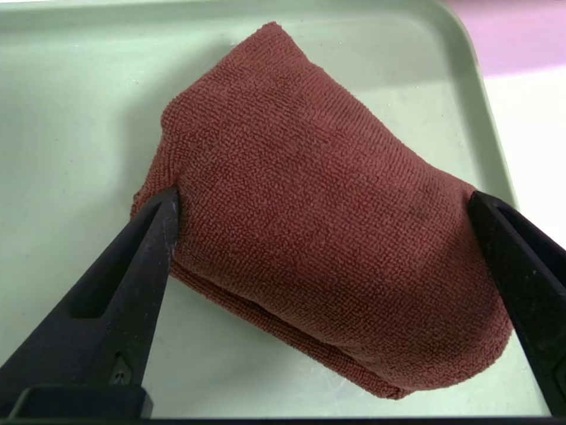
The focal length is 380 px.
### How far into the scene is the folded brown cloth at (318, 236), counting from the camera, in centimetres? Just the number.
10.5

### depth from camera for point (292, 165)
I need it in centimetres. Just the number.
11.0

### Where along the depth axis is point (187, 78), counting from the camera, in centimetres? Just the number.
15.5

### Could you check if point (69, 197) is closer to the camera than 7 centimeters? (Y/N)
N

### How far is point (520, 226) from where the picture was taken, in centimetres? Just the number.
9.8

